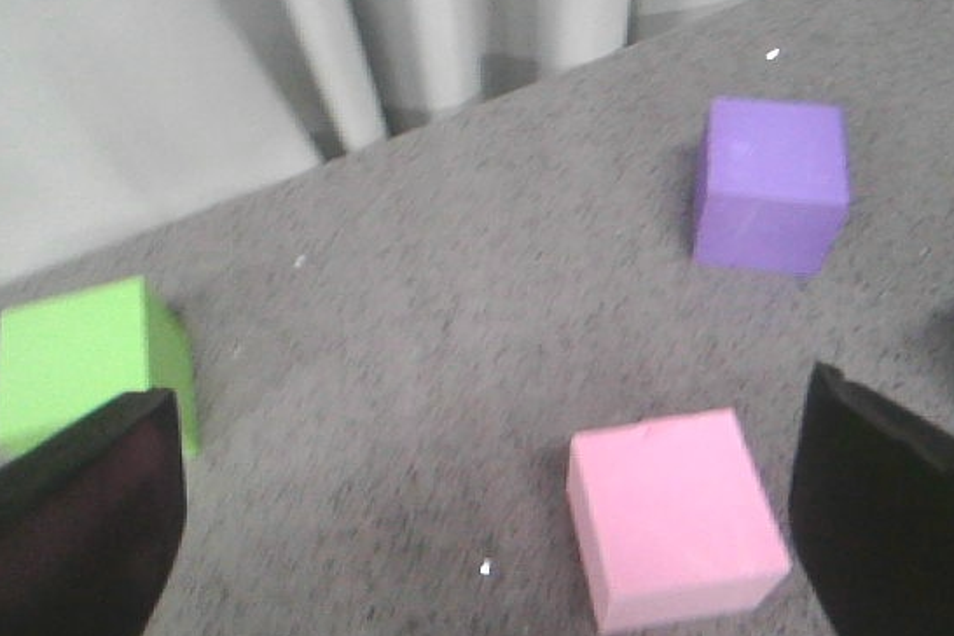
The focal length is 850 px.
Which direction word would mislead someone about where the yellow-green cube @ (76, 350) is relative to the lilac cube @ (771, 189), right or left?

Right.

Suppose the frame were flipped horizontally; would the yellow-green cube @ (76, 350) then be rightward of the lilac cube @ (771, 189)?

Yes.

